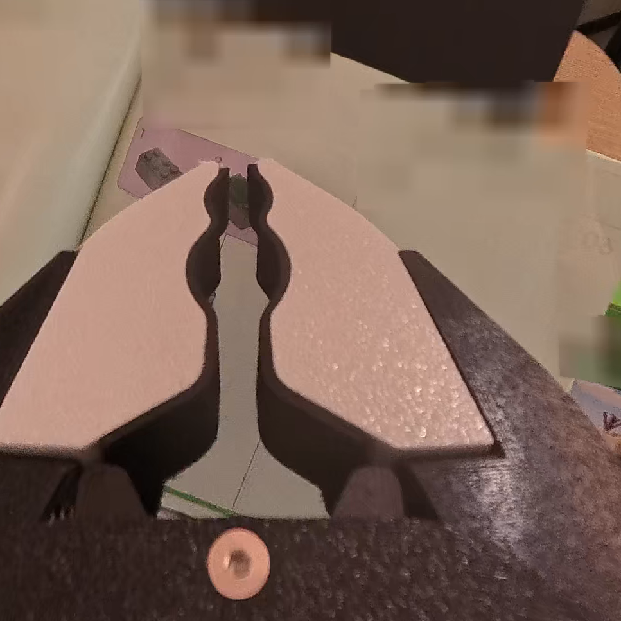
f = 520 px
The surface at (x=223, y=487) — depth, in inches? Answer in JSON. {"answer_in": 8.1}
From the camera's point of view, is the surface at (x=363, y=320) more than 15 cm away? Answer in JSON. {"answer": false}
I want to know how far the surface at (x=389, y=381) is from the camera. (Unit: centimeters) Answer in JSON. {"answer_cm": 7.7}
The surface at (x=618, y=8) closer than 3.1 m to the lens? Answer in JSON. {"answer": false}
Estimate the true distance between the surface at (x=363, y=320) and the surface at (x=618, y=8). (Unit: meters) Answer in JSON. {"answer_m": 6.253}
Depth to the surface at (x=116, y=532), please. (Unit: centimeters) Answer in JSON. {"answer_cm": 5.5}
